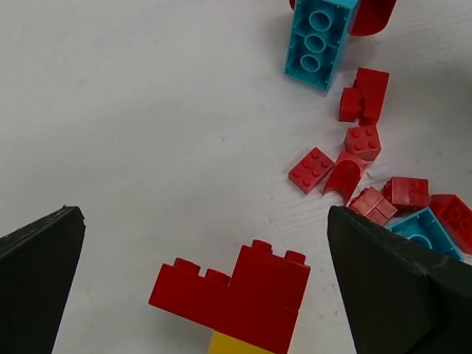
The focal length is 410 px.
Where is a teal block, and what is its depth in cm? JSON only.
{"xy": [328, 1], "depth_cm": 21.4}
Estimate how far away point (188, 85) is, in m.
0.285
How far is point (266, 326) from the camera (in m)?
0.171
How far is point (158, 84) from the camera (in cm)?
28.9
